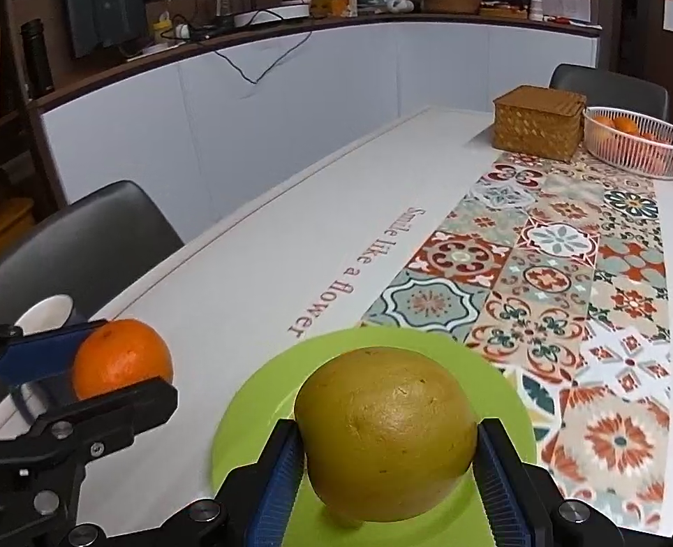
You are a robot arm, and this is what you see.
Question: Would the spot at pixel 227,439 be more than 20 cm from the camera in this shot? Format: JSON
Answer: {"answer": true}

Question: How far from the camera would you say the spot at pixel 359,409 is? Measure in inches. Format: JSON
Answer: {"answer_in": 4.0}

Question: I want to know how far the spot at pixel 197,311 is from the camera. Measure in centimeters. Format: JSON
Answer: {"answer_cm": 44.4}

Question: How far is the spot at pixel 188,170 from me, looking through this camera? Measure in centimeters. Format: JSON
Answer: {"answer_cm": 111.1}

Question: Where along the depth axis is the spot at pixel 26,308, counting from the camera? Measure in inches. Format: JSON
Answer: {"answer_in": 17.2}

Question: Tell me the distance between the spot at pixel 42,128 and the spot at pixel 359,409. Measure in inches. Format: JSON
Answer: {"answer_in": 38.8}

